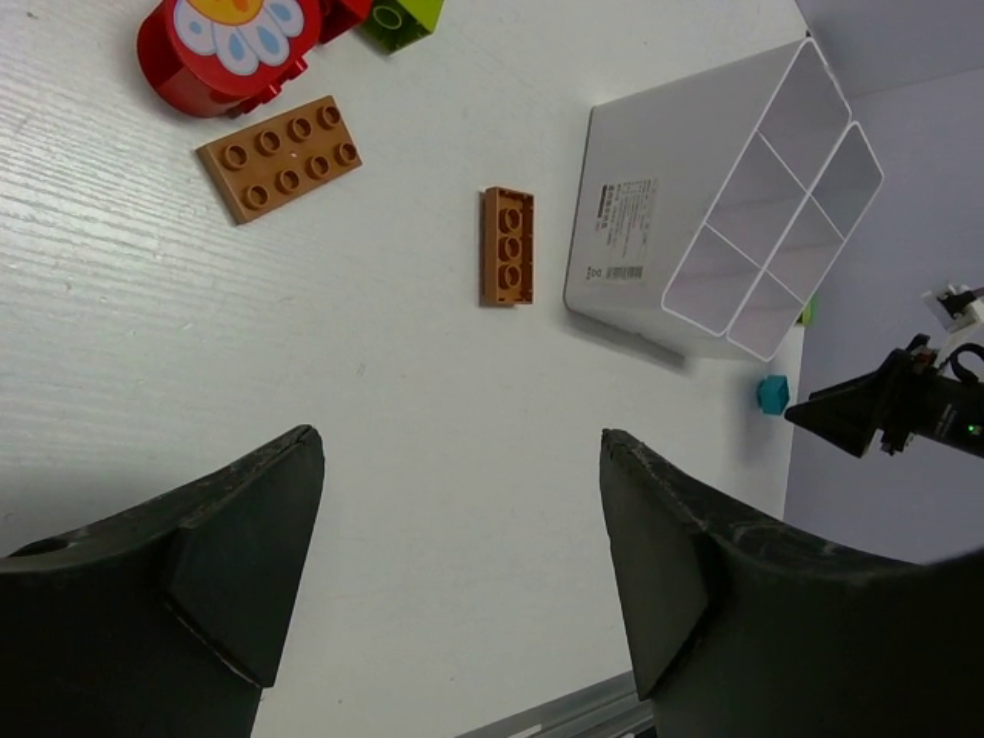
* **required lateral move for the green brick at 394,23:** Left
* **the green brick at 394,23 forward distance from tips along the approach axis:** 8 in
